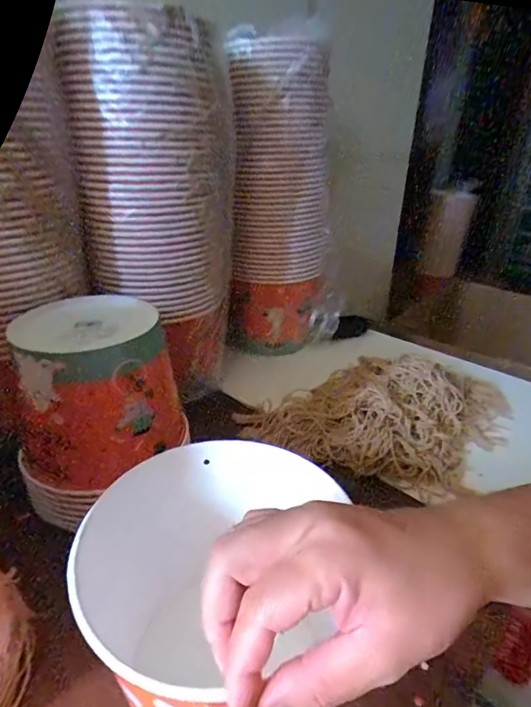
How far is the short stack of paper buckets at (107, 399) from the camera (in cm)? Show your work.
Edge pixels: (74, 297), (74, 532)
Physical size ≈ 22.8 cm
Apparent size = 532 − 297 = 235 px
Focal length ≈ 440 px
Distance from the camera = focal length × physical size ÷ apparent size = 440 × 22.8 ÷ 235 = 42.7 cm
